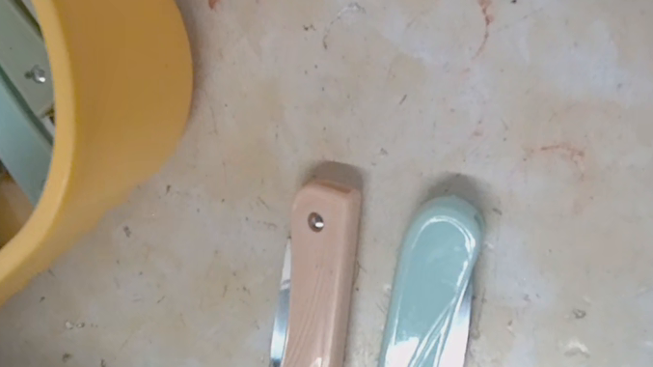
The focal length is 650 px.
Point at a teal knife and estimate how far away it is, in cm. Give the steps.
Location: (428, 317)
Endpoints: (383, 343), (464, 357)
Size in pixels = √((464 − 383)² + (357 − 343)²) = 82 px
Actual size ≈ 2.5 cm
Distance from the camera = focal length × actual size / size in pixels = 650 × 2.5 / 82 = 19.8 cm
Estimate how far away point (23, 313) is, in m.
0.27
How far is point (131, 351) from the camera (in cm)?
24.8
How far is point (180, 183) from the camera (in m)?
0.23
